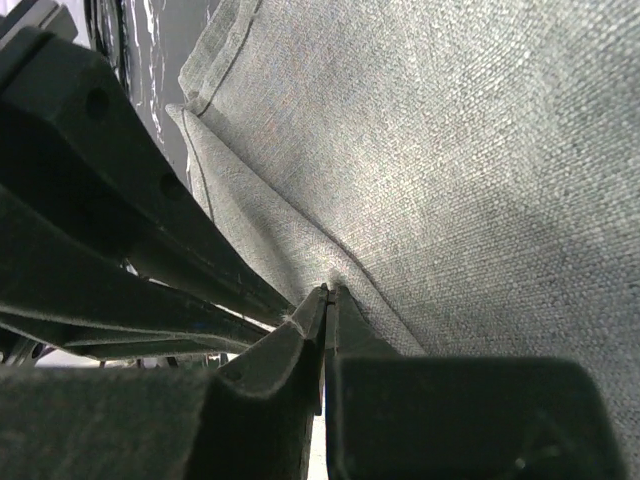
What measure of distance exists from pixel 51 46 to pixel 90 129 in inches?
0.76

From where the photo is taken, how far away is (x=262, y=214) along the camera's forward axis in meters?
0.18

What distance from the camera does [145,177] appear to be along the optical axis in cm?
12.4

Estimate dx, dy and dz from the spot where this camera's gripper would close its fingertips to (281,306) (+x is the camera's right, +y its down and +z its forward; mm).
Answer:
(-17, 6, 14)

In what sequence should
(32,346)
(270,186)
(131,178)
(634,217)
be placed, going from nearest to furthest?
(634,217) < (131,178) < (32,346) < (270,186)

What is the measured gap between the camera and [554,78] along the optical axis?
3.00 inches

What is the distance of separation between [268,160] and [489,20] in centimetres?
11.3

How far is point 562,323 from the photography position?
0.268ft

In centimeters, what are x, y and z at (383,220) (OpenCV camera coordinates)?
(1.9, -0.6, 12.5)

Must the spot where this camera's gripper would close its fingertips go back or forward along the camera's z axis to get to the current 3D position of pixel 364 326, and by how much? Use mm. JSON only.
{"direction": "back", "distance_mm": 47}

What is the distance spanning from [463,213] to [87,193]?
9.9cm

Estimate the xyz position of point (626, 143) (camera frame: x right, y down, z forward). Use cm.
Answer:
(5.0, -1.6, 6.8)

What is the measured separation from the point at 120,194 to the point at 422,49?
85 mm

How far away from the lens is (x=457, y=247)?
0.336 ft

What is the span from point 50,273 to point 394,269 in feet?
0.28

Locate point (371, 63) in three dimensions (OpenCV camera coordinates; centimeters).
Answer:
(1.4, -4.8, 11.8)

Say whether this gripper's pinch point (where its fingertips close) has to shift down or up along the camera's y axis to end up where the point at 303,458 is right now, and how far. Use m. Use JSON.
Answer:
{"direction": "down", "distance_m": 0.029}

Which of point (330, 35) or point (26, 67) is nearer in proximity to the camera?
point (26, 67)

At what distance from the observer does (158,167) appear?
12.8cm

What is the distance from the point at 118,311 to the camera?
118mm

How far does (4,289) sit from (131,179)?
4.1 cm

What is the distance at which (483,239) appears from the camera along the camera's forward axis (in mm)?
95

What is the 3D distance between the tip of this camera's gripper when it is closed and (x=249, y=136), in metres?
0.09

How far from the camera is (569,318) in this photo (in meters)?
0.08

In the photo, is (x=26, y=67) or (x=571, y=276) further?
(x=26, y=67)

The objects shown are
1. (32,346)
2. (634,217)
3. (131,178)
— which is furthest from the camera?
(32,346)
